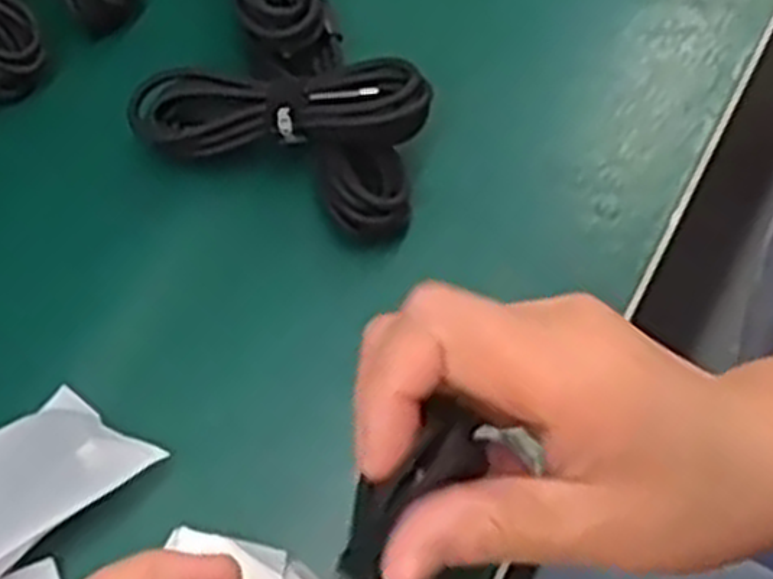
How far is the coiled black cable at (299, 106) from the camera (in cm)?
42.6
